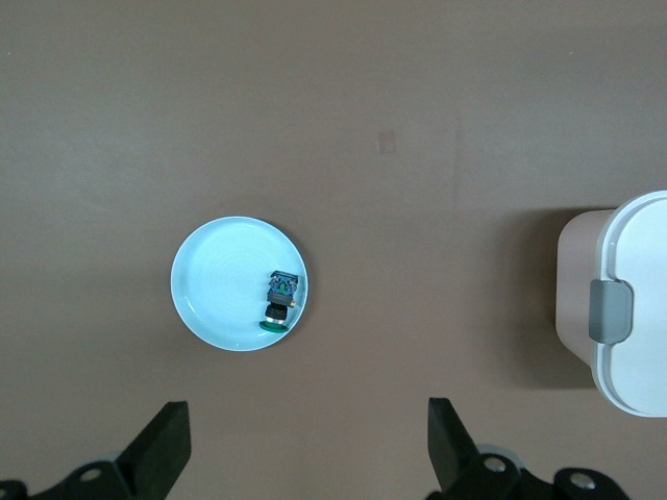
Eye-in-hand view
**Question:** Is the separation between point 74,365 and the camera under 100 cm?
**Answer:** yes

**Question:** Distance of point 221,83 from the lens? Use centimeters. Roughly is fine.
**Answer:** approximately 53 cm

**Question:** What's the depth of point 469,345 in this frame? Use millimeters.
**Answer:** approximately 564 mm

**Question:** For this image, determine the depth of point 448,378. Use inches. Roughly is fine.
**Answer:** approximately 22 in

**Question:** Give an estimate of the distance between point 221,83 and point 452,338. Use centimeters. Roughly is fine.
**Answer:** approximately 47 cm

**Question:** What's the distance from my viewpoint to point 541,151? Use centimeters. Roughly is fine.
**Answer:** approximately 53 cm

